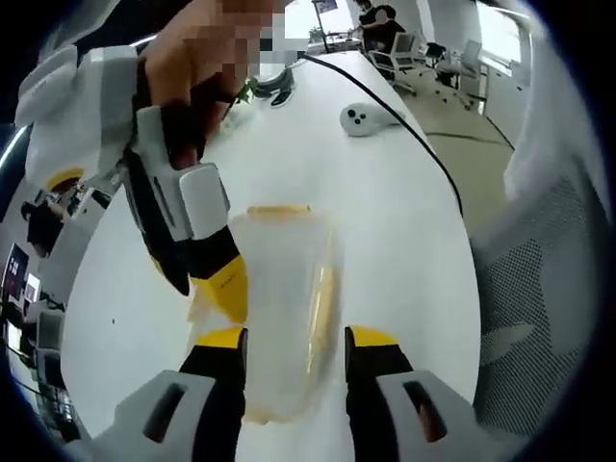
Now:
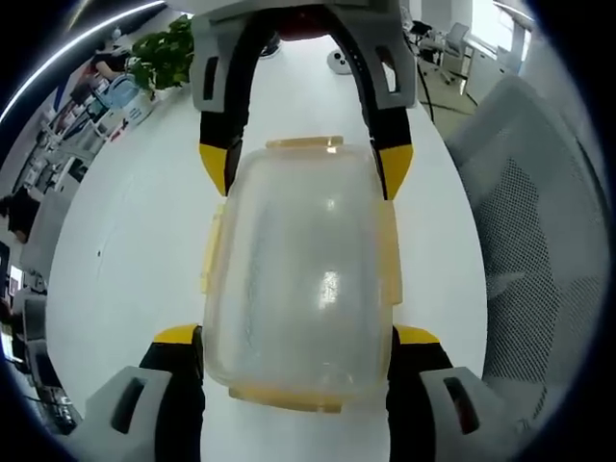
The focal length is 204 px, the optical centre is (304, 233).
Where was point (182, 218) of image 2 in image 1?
[184, 326]
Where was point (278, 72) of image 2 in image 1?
[286, 133]
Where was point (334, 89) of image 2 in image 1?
[346, 166]
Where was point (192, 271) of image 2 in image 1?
hidden
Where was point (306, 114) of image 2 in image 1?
[310, 210]
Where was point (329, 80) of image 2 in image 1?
[341, 148]
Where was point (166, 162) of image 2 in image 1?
hidden
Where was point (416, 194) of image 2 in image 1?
[420, 336]
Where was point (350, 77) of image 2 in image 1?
[366, 142]
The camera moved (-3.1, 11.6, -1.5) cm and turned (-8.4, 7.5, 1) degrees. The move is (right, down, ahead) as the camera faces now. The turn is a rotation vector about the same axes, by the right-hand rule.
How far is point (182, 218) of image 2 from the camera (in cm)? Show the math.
Same point in image 1: (184, 326)
Lens distortion: too large to triangulate
Estimated depth ≈ 22.9 cm
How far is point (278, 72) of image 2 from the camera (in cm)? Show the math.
Same point in image 1: (286, 133)
Lens distortion: too large to triangulate
Estimated depth ≈ 38.0 cm
